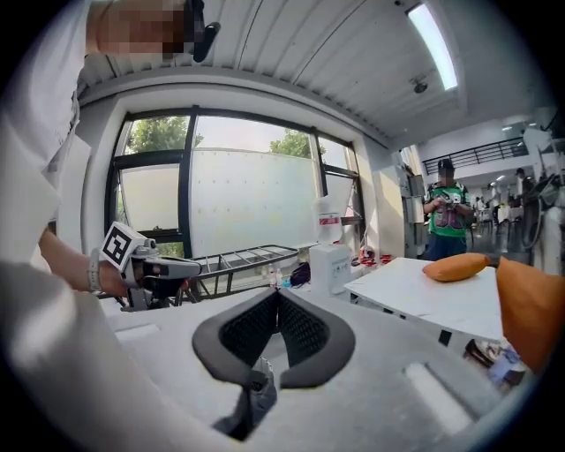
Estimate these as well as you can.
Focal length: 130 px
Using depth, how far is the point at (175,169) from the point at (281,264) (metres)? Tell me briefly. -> Roughly 1.66 m in a straight line.
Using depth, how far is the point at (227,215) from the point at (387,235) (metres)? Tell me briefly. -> Roughly 2.31 m in a straight line.
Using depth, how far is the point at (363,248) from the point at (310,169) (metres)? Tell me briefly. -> Roughly 1.55 m in a straight line.
